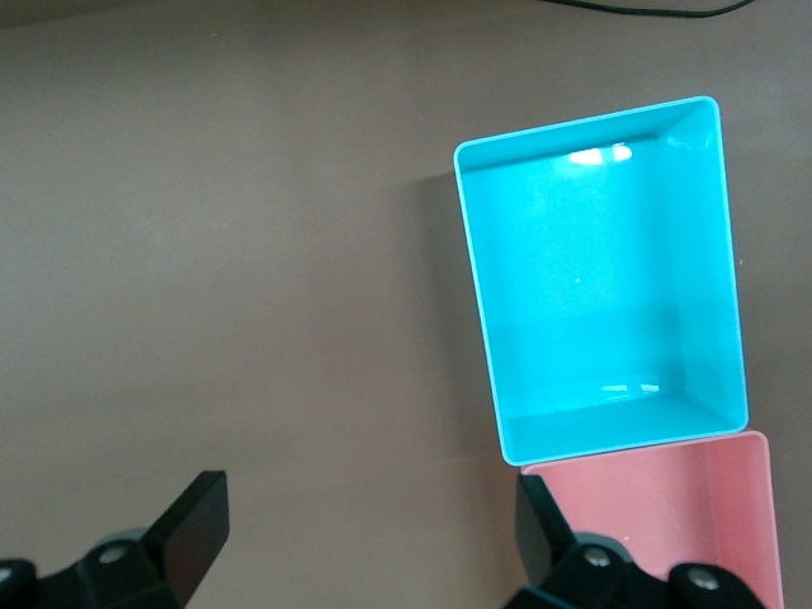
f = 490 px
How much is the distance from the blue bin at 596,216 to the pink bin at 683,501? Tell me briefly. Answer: It comes to 35.7 cm.
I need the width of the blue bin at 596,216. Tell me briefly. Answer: About 25.2 cm.
